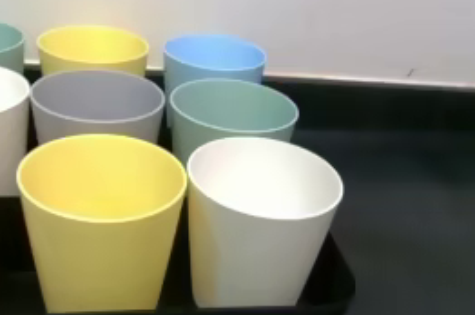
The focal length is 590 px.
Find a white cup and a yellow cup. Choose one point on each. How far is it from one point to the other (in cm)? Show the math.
White cup: at (265, 194), depth ≈ 31.0 cm
Yellow cup: at (100, 180), depth ≈ 28.8 cm
Difference across the image ≈ 8.2 cm
Depth difference = 31.0 − 28.8 = 2.2 cm
Distance = √(difference across the image² + depth difference²) = √(8.2² + 2.2²) = 8.5 cm
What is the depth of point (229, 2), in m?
0.458
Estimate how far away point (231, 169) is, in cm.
30.1
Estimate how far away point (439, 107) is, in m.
0.533
